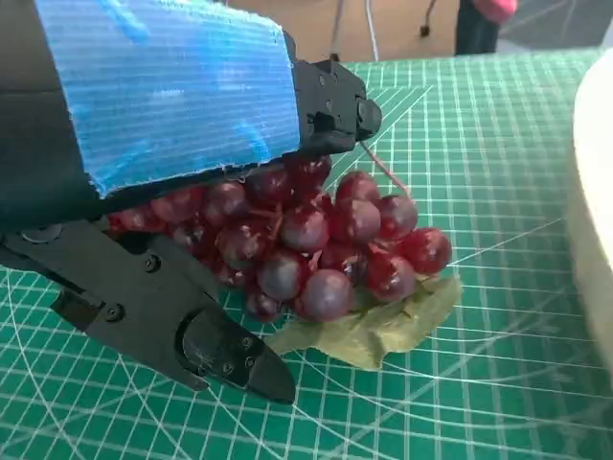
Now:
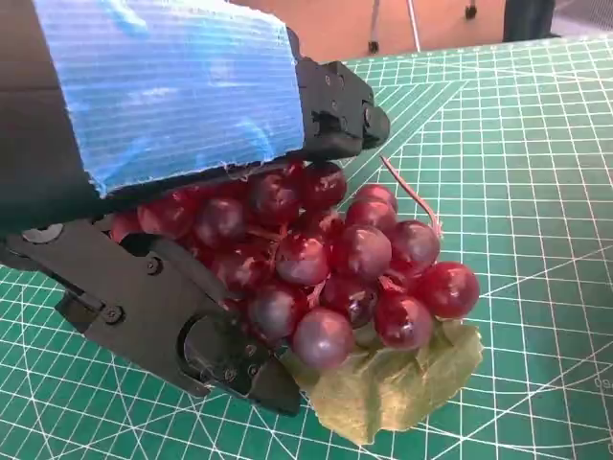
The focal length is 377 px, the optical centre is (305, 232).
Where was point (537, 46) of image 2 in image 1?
[489, 59]
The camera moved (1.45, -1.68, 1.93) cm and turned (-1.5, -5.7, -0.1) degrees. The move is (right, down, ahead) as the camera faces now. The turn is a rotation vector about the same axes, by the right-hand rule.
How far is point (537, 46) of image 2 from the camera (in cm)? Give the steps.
Match in image 1: (489, 59)
Lens distortion: small
Without the rotation = (489, 59) rotated by (1.5, 5.7, 0.1) degrees = (541, 37)
Disparity in y = 37 - 46 = -9 px, too small to triangulate
Estimated depth: about 28.8 cm
